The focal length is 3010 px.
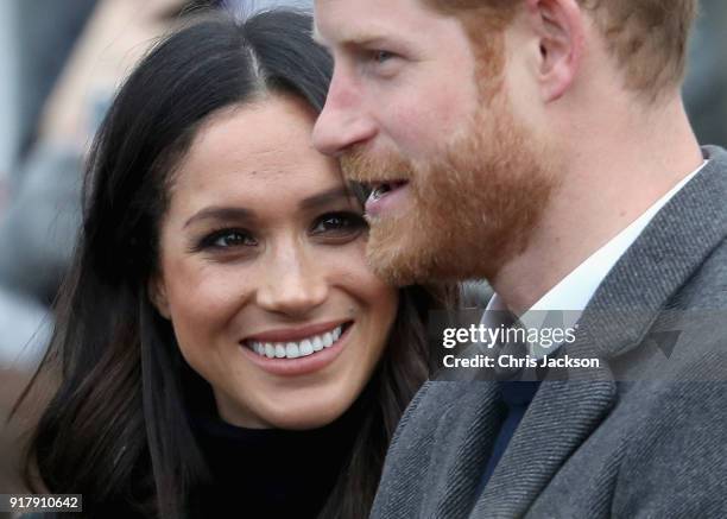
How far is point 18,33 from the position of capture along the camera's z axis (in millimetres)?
10164

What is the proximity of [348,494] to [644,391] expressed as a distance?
8.45ft

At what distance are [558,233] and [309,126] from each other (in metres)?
1.98

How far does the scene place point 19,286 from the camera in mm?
9203

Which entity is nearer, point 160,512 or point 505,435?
point 505,435

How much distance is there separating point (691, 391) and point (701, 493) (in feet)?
0.65

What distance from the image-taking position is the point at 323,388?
6.52m

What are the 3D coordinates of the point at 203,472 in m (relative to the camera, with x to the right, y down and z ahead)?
(-0.36, 0.48, 6.84)

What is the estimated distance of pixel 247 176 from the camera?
6367mm

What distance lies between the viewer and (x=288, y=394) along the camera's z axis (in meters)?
6.52

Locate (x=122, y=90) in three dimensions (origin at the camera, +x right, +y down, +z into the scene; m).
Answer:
(-0.55, -0.39, 6.93)

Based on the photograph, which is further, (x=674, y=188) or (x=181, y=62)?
(x=181, y=62)

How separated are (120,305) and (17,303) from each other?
2.12 m

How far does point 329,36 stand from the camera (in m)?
5.06

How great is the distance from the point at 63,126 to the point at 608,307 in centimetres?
573

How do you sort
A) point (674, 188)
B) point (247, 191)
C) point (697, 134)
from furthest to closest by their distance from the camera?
point (697, 134), point (247, 191), point (674, 188)

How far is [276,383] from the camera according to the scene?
6.52 metres

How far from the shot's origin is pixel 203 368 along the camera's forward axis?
6.67 meters

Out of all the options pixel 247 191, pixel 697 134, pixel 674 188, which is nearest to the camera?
pixel 674 188

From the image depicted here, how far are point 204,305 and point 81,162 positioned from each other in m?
2.14

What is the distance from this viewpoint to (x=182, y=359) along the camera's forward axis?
7027 mm

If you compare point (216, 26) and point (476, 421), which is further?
point (216, 26)

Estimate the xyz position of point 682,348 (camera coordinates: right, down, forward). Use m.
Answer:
(0.44, 0.12, 4.11)
